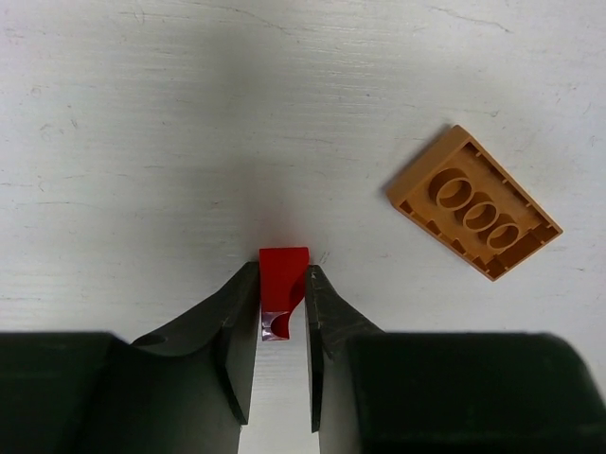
Q: Which is closest to the camera between the spot at pixel (155,39) and the orange lego at (473,202)?
A: It looks like the spot at pixel (155,39) is nearer.
Q: Distance of the spot at pixel (155,39) relative to the small red lego at (281,295) (centimetres)? Round it.
A: Best guess: 9 centimeters.
Q: Distance, the spot at pixel (358,192) to the orange lego at (473,202) (centimetres)? Round it.
A: Best guess: 4 centimeters.
Q: Is the distance from the camera to the spot at pixel (358,192) greater than the distance to the spot at pixel (377,316)?
A: Nope.
Q: How far off is the small red lego at (281,295) from whoever took this picture (centimetres)? Round it.
A: 14 centimeters or so.
Q: Can you tell if the spot at pixel (56,223) is closer to the camera than the spot at pixel (161,394)?
A: Nope.
Q: Does the camera see the spot at pixel (98,15) from a shorter distance than the spot at pixel (231,205)?
A: Yep.
Q: Q: distance between the spot at pixel (98,15) and the spot at pixel (377,316) (centimetres)? Round it.
A: About 16 centimeters apart.
